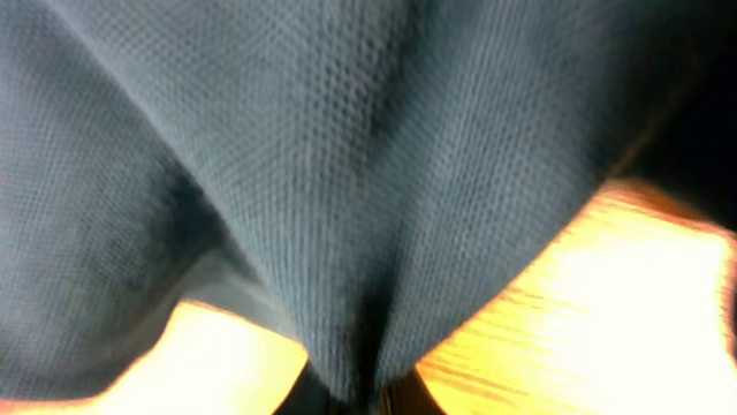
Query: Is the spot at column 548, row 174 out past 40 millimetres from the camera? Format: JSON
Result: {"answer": true}
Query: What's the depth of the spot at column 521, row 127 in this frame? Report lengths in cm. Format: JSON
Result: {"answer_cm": 8.3}
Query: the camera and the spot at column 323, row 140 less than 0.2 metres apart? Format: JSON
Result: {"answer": true}
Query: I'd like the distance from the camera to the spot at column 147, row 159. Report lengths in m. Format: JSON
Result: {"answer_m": 0.102}
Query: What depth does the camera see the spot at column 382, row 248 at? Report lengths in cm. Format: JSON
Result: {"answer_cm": 9.1}
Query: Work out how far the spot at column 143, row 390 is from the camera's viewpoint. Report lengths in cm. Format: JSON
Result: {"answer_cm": 15.8}
